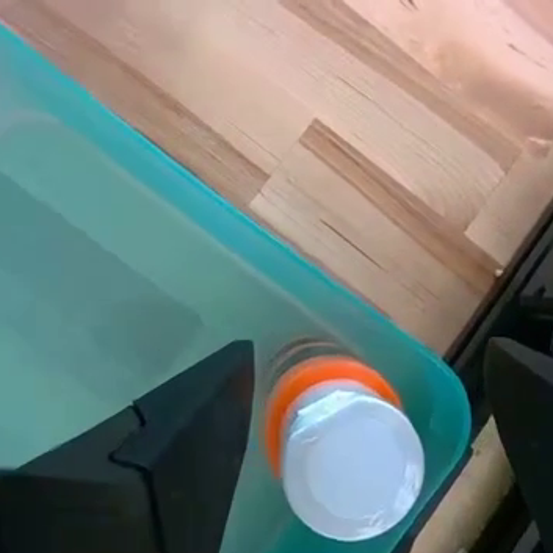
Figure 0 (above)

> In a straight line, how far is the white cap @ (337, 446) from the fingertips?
2.3 cm
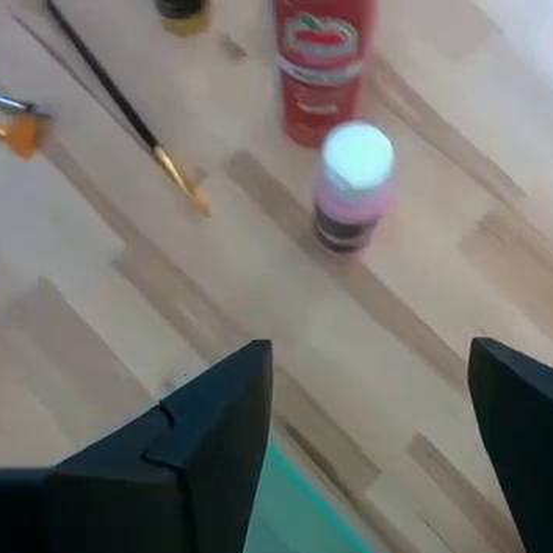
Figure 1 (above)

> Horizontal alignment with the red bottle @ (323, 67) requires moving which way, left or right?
left
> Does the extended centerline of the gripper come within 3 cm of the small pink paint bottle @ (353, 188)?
yes
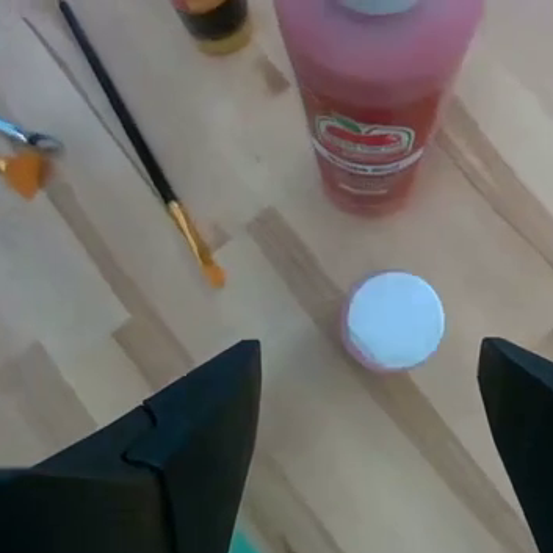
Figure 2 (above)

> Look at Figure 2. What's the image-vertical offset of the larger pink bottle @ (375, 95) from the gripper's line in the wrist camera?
5.4 cm up
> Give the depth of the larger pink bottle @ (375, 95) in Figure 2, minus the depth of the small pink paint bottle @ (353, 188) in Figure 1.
-7.3 cm
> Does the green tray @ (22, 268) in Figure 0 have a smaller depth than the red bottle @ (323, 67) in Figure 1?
yes
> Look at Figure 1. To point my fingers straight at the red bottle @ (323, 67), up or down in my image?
up
